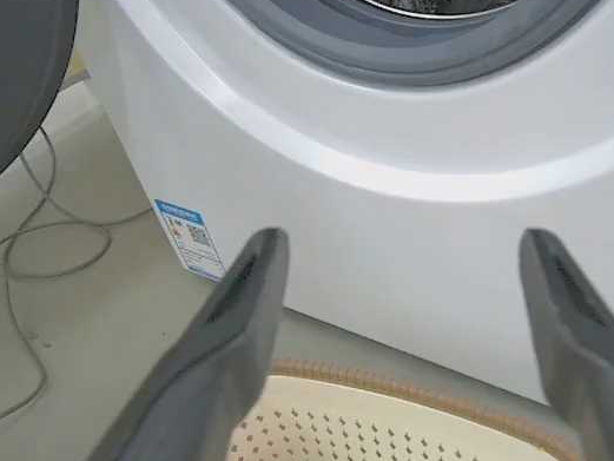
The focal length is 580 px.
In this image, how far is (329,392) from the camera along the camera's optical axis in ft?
1.385

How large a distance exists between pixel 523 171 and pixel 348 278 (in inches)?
8.49

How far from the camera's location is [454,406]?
370 mm

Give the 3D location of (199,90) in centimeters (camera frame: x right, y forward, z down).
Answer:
(-8.5, 48.0, -11.4)

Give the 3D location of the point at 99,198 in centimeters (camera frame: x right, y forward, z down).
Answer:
(-31.9, 95.6, -5.1)

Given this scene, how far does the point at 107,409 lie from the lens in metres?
0.635

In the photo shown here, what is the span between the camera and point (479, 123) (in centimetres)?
35.9

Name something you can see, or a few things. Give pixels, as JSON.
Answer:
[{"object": "grey rubber ring", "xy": [302, 17]}]

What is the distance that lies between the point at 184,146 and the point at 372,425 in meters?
0.294

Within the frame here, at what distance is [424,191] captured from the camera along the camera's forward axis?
0.407m

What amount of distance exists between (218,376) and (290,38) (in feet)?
1.193

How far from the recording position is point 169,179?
60.1 cm

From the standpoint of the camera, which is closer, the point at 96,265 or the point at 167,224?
the point at 167,224

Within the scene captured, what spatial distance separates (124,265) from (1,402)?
21.4 centimetres

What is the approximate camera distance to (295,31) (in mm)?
405

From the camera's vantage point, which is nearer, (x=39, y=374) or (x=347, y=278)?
(x=347, y=278)

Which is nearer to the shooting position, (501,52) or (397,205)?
(501,52)

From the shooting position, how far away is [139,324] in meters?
0.722
